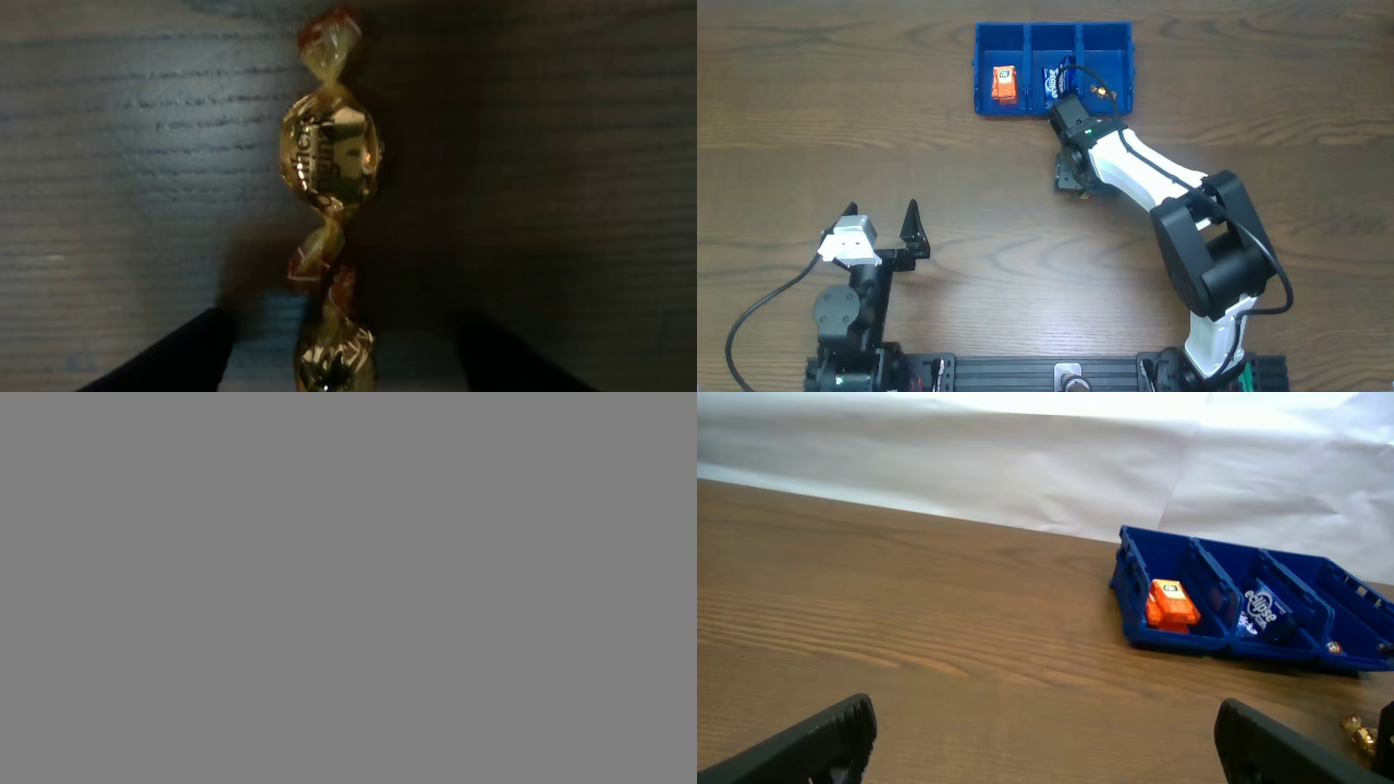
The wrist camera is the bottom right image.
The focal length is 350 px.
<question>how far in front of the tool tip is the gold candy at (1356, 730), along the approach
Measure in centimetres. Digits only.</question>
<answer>18.2</answer>
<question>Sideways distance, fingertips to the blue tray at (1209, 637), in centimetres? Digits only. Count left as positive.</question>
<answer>-16.3</answer>
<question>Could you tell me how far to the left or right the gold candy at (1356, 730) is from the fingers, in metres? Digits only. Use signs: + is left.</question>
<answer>-0.286</answer>
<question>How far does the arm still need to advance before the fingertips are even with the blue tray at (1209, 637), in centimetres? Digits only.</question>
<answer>24.6</answer>
